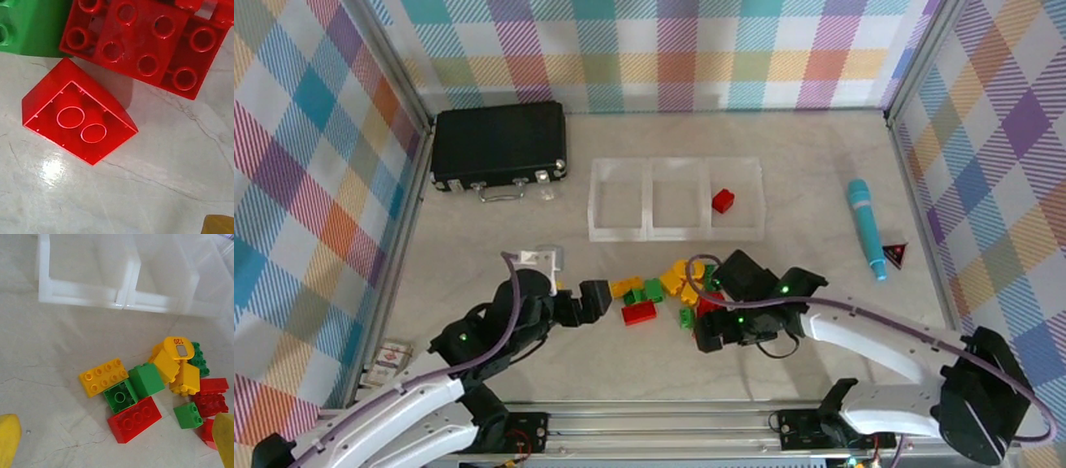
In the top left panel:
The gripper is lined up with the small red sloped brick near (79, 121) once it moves 0.3 cm left and 1.6 cm up.
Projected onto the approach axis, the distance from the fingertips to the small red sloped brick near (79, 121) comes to 5.1 cm.
